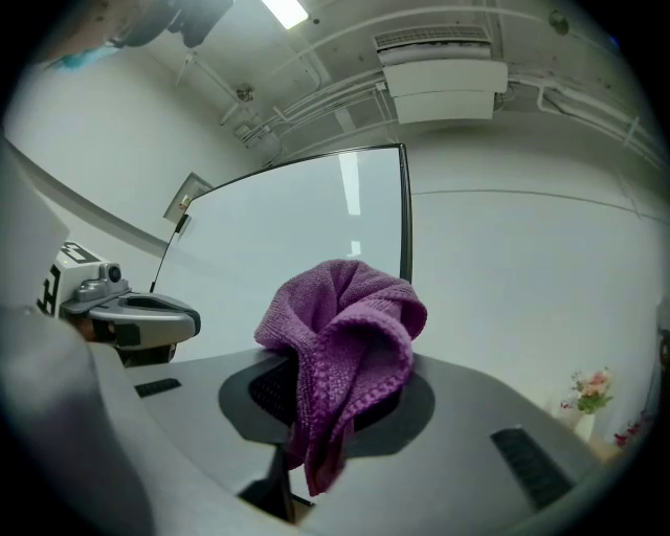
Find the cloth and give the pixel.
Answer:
(345, 347)

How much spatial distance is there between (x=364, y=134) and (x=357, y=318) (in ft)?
6.88

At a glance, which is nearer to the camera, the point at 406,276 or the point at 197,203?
the point at 406,276

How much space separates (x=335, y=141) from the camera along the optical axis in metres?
1.67

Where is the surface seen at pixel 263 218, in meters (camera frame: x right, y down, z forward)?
(-0.202, -0.129, 0.439)

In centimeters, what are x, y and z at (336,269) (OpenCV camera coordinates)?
(0.3, 0.5, 10.6)

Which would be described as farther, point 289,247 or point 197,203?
point 197,203

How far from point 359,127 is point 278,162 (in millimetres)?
1241

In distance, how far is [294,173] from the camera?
47.4cm

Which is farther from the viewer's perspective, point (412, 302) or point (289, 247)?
point (289, 247)

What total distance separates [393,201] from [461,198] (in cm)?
98.9

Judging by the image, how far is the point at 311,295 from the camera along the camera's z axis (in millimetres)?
94

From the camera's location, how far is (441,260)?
2.724 ft

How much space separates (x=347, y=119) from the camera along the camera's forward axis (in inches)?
56.69

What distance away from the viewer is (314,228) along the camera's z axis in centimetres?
36.1

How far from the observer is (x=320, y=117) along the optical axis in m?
1.46

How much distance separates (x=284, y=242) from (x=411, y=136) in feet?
5.88

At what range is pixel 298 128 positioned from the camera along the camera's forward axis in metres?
1.59
